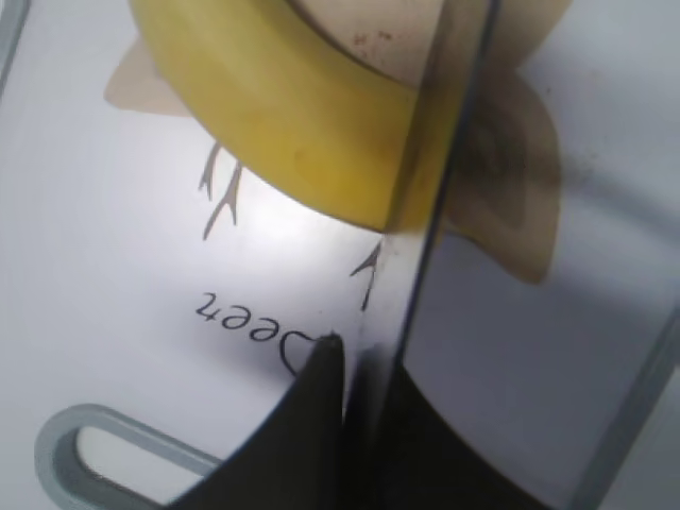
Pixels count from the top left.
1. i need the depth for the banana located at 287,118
I'd estimate 12.1 cm.
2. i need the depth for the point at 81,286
I'd estimate 16.1 cm.
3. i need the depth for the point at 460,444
I'd estimate 7.7 cm.
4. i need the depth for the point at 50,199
I'd estimate 15.9 cm.
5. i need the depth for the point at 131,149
I'd estimate 15.5 cm.
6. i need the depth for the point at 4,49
I'd estimate 15.6 cm.
